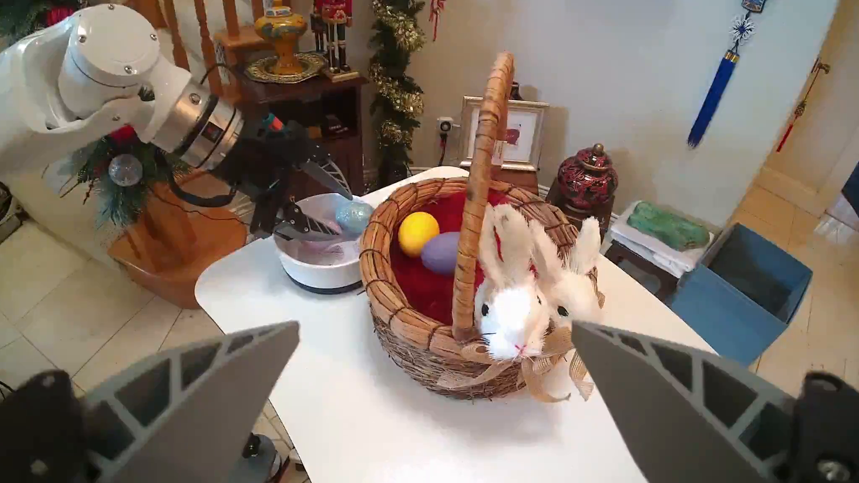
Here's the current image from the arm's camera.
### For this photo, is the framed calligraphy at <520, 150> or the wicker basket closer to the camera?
The wicker basket.

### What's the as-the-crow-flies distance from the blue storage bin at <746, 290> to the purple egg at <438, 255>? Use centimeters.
About 164.4cm.

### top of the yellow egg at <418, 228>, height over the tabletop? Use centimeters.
About 12.6cm.

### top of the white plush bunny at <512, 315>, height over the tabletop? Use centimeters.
About 21.6cm.

